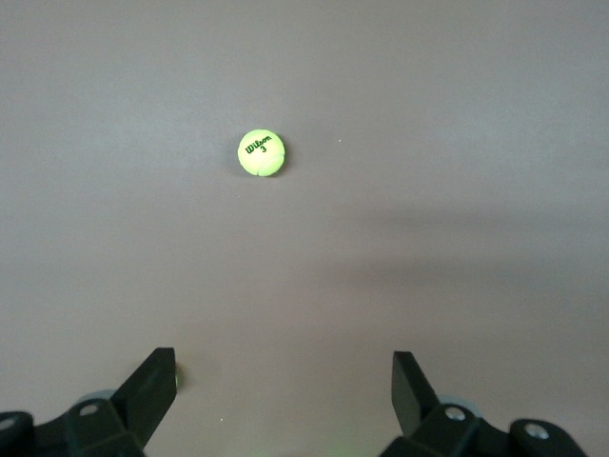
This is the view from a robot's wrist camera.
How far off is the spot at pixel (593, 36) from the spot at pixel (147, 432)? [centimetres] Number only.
75.4
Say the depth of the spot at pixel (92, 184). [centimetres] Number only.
59.1
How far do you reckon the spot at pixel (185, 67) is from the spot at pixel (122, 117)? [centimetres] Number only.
12.7
